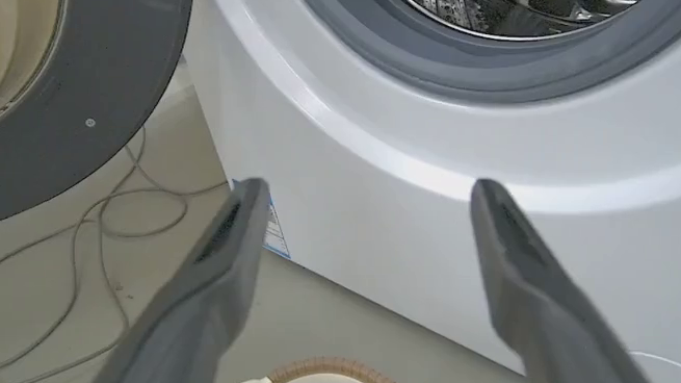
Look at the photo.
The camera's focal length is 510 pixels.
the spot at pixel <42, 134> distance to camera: 43.1 cm
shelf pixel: can't see any shelf
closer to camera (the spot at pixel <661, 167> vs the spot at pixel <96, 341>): the spot at pixel <661, 167>
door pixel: <112, 56>
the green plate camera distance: no green plate visible
